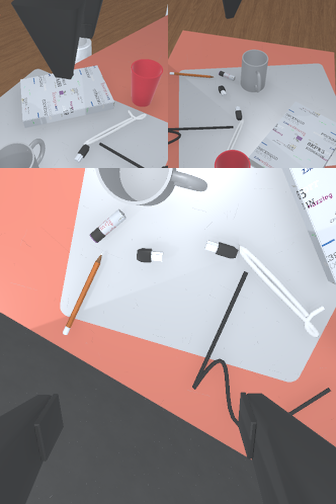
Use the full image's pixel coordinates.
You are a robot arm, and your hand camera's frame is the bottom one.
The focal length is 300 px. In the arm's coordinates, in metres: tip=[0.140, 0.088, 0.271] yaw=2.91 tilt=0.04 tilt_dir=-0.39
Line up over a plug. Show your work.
Plug: at (149, 255)
Going straight down, the gripper lands at: (177, 267)
Offset right in the image ≈ -0.035 m
Offset up in the image ≈ 0.018 m
Image right, in the arm's axes = (cos(yaw), sin(yaw)) = (cos(2.91), sin(2.91)) = (-0.973, 0.230)
Image up, in the arm's axes = (-sin(yaw), cos(yaw)) = (-0.230, -0.973)
Move = offset right · image right + offset up · image up = -0.035 · (-0.973, 0.230) + 0.018 · (-0.230, -0.973) = (0.030, -0.026) m
Target = tip + move = (0.140, 0.088) + (0.030, -0.026) = (0.170, 0.062) m
Length of the move = √(0.030² + (-0.026)²) = 0.040 m
Lined up before moving (within 0.02 m)? 0.040 ≥ 0.02, so no
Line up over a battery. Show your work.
Battery: at (107, 226)
Going straight down, the gripper lands at: (177, 267)
Offset right in the image ≈ -0.086 m
Offset up in the image ≈ 0.055 m
Image right, in the arm's axes = (cos(yaw), sin(yaw)) = (cos(2.91), sin(2.91)) = (-0.973, 0.230)
Image up, in the arm's axes = (-sin(yaw), cos(yaw)) = (-0.230, -0.973)
Move = offset right · image right + offset up · image up = -0.086 · (-0.973, 0.230) + 0.055 · (-0.230, -0.973) = (0.071, -0.073) m
Target = tip + move = (0.140, 0.088) + (0.071, -0.073) = (0.211, 0.015) m
Length of the move = √(0.071² + (-0.073)²) = 0.102 m
Lined up before moving (within 0.02 m)? 0.102 ≥ 0.02, so no
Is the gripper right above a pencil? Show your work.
Pencil: at (82, 295)
Going straight down, the gripper lands at: (177, 267)
Offset right in the image ≈ -0.130 m
Offset up in the image ≈ -0.036 m
Image right, in the arm's axes = (cos(yaw), sin(yaw)) = (cos(2.91), sin(2.91)) = (-0.973, 0.230)
Image up, in the arm's axes = (-sin(yaw), cos(yaw)) = (-0.230, -0.973)
Move = offset right · image right + offset up · image up = -0.130 · (-0.973, 0.230) + (-0.036) · (-0.230, -0.973) = (0.135, 0.005) m
Target = tip + move = (0.140, 0.088) + (0.135, 0.005) = (0.275, 0.093) m
Length of the move = √(0.135² + 0.005²) = 0.135 m
Lined up (within 0.02 m)? 0.135 ≥ 0.02, so no
